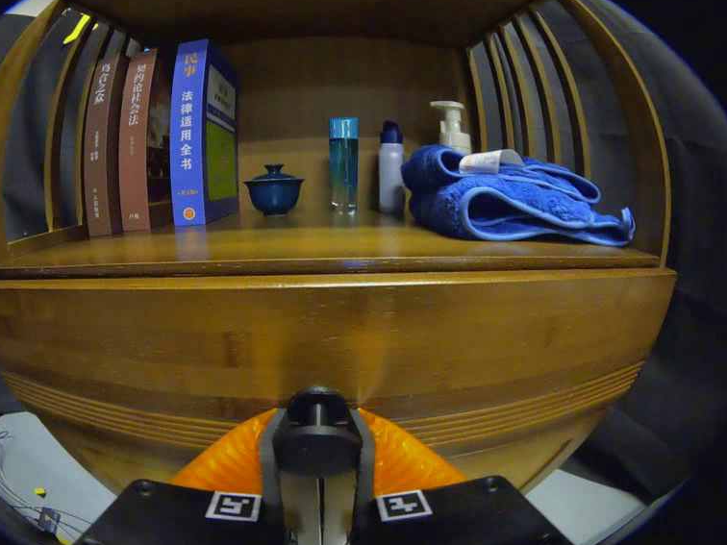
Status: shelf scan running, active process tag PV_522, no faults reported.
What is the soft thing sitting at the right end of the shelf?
A folded blue towel

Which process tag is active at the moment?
The active process tag is PV_522.

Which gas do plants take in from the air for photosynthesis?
Carbon dioxide

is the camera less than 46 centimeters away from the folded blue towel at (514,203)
yep

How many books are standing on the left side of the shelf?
There are three books.

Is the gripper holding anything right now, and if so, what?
No, it's holding nothing

